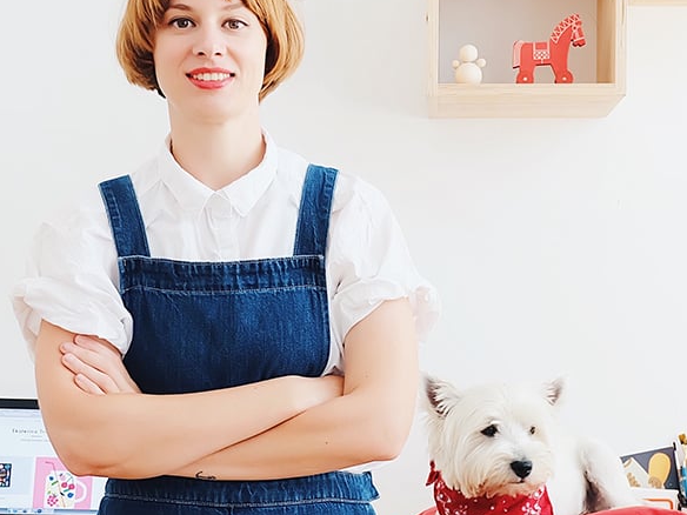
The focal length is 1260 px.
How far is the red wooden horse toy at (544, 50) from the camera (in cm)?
247.9
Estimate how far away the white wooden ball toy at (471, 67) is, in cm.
245.5
